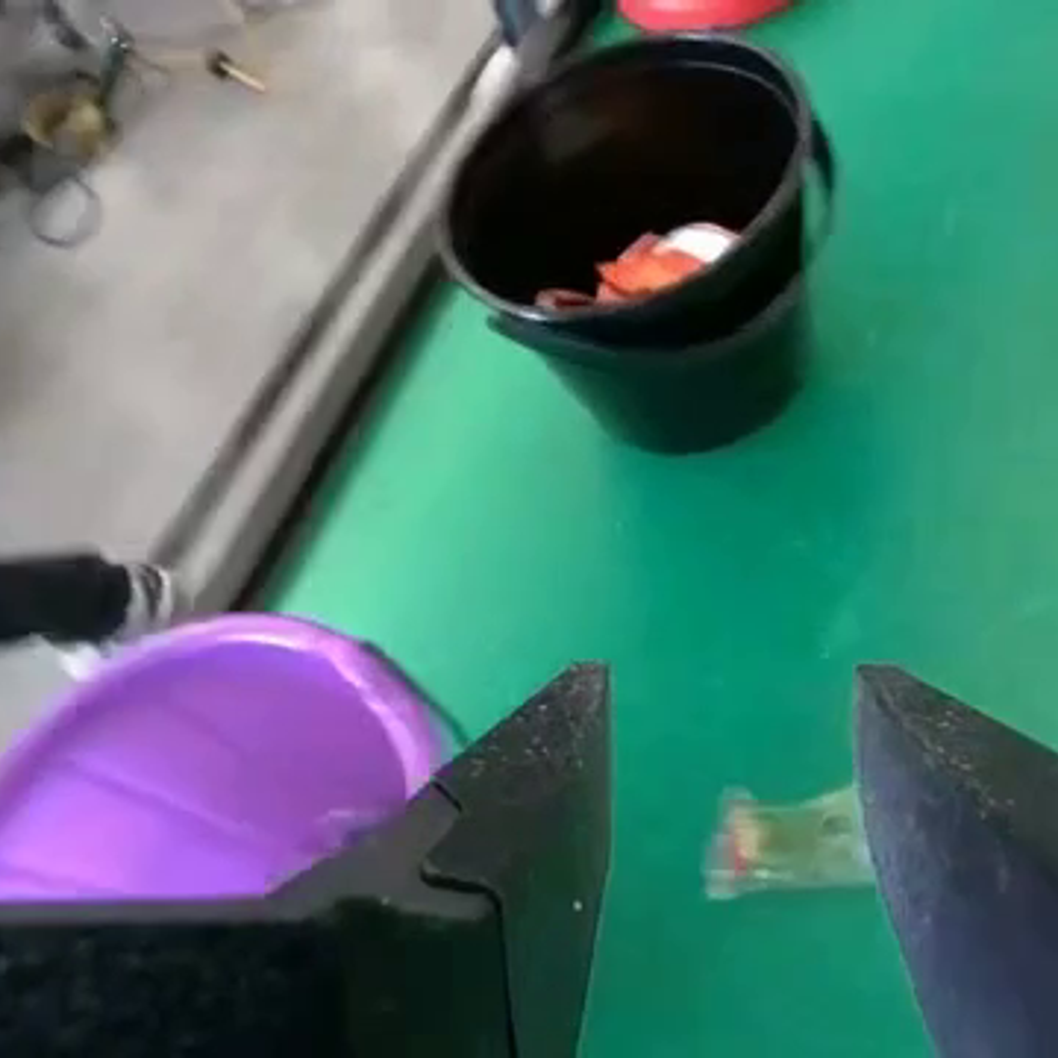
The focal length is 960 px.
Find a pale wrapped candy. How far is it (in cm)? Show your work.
Pixel: (786, 841)
Endpoints: (781, 802), (789, 890)
Apparent size = √((789 - 781)² + (890 - 802)²) = 88 px
True size ≈ 2.9 cm
Distance from the camera = focal length × true size / apparent size = 960 × 2.9 / 88 = 31.6 cm
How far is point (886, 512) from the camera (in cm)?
38.1
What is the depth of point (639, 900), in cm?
33.7
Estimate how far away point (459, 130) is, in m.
2.07
